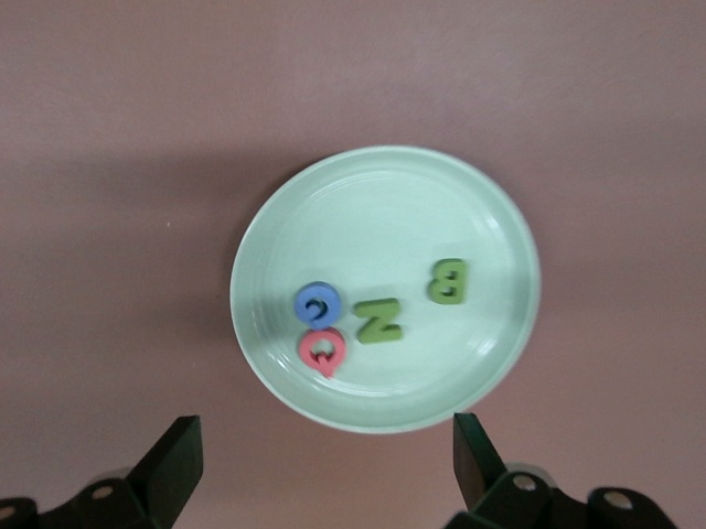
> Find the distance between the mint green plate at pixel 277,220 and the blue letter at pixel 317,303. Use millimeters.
63
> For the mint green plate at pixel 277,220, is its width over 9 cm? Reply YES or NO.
YES
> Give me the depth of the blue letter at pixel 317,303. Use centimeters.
28.6
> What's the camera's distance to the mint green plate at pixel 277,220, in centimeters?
26.1
